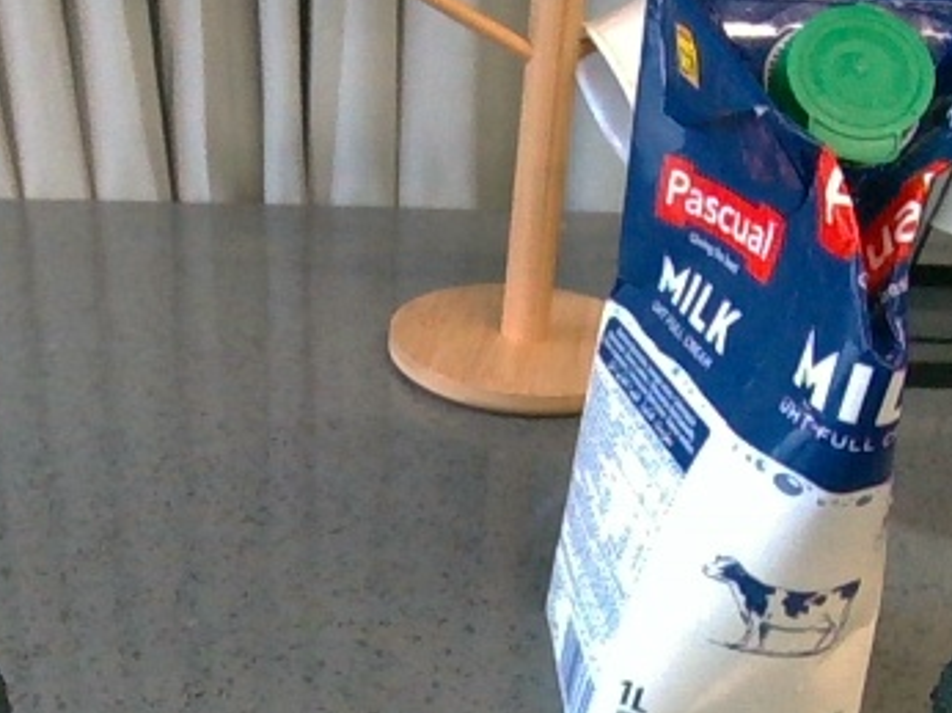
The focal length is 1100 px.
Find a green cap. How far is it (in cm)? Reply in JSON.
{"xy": [854, 72], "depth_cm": 21.9}
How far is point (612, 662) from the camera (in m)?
0.28
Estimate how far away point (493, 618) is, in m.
0.36
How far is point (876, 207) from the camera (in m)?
0.21
